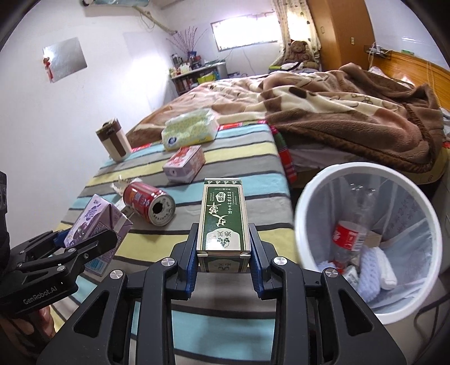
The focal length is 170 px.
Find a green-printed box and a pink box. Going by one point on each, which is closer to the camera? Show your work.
Green-printed box: at (224, 237), depth: about 9.7 cm
Pink box: at (186, 162), depth: about 29.0 cm
Compare the depths: 9.7 < 29.0
Answer: green-printed box
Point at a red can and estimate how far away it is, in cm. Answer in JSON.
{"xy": [150, 202], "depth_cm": 21.7}
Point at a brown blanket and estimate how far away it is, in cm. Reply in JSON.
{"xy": [355, 110], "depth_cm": 45.6}
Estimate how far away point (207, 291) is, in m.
0.156
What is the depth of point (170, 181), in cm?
32.5
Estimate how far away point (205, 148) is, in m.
0.385
